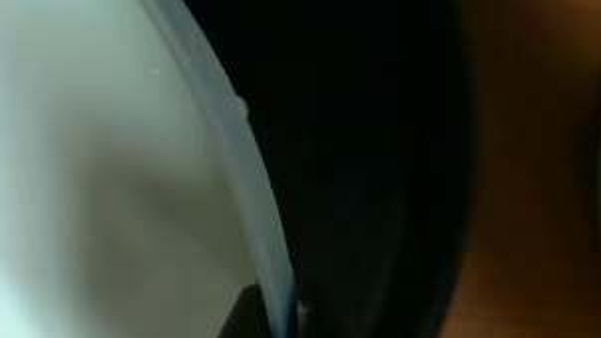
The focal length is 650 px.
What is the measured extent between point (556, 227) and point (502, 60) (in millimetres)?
69

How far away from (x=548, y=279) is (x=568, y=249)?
0.048 feet

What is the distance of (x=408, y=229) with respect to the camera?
244 mm

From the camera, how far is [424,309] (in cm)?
24.6

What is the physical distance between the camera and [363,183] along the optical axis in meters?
0.238

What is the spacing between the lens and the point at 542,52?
0.856ft

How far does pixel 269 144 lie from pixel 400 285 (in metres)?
0.071

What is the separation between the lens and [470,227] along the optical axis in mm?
252

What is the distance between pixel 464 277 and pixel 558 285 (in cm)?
4.1

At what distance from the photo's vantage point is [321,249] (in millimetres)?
234

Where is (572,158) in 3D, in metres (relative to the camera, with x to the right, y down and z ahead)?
(0.108, -0.005, 0.265)

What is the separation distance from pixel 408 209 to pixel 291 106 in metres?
0.058

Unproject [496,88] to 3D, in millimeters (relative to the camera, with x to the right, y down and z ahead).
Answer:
(76, -32, 255)

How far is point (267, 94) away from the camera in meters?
0.228

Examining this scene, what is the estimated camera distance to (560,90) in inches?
10.36

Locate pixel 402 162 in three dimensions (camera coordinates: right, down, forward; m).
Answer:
(0.037, -0.003, 0.243)

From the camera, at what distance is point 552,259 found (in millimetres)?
262
